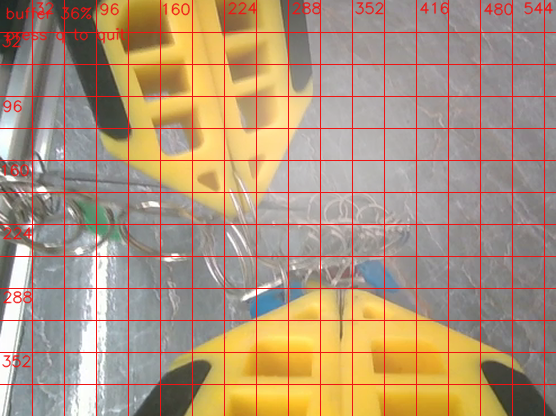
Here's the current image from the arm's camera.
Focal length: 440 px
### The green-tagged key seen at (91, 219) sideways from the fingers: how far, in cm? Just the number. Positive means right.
-14

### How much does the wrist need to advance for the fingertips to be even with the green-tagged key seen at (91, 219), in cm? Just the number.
12

